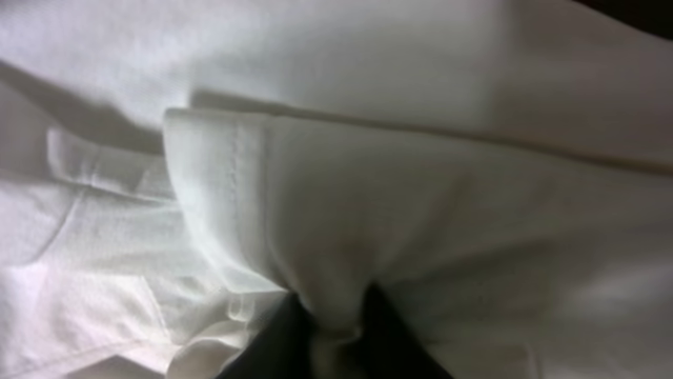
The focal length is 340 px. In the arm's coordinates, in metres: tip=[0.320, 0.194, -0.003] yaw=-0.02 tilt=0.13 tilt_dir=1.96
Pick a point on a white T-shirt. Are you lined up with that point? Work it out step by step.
White T-shirt: at (421, 179)
Spot straight below the gripper: (332, 313)
Error right in the picture ≈ 0.020 m
Error up in the picture ≈ 0.040 m
Picture right, in the arm's axes = (cos(yaw), sin(yaw)) = (cos(-0.02), sin(-0.02)) = (1.000, -0.020)
Picture up, in the arm's axes = (-sin(yaw), cos(yaw)) = (0.020, 1.000)
Move = error right * picture right + error up * picture up = 0.020 * (1.000, -0.020) + 0.040 * (0.020, 1.000) = (0.021, 0.040) m
Target = tip + move = (0.320, 0.194) + (0.021, 0.040) = (0.341, 0.234) m
Length of the move = sqrt(0.021^2 + 0.040^2) = 0.045 m
Lined up (within 0.02 m)? 0.045 >= 0.02, so no
